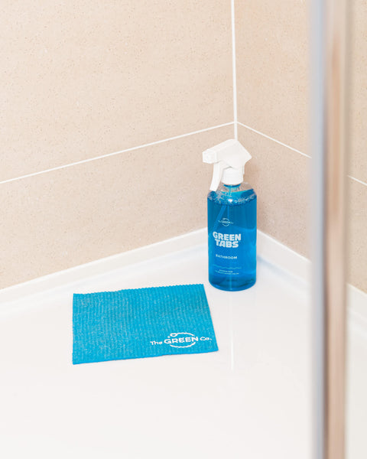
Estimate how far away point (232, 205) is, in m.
1.593
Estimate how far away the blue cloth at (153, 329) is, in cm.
156.9
